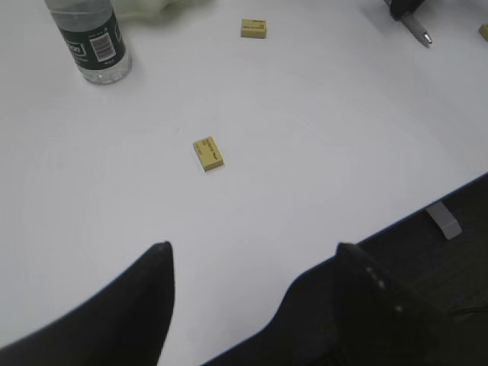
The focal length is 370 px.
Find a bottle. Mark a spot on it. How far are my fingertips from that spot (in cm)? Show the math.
Where the fingertips would meet: pixel (251, 268), depth ≈ 12.0 cm
Bottle: pixel (90, 39), depth ≈ 38.4 cm
Ahead = object depth - fingertip depth = 38.4 - 12.0 = 26.4 cm
Right of the fingertips ≈ -15.8 cm
Down from the fingertips ≈ -16.4 cm
Straight-line distance = √(ahead² + right² + down²) = √(26.4² + (-15.8)² + (-16.4)²) = 34.9 cm
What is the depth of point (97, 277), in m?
0.331
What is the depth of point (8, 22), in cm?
49.0
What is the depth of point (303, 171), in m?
0.388
